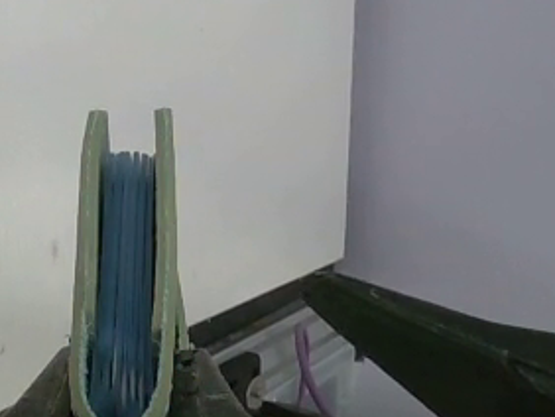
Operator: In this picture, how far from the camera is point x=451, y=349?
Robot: 174 mm
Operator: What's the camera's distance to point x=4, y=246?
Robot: 411 mm
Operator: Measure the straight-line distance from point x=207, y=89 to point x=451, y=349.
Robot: 411 mm
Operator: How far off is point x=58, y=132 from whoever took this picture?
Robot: 437 mm
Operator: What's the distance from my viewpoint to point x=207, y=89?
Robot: 558 mm
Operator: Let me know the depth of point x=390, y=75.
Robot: 766 mm
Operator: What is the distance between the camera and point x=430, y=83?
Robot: 748 mm
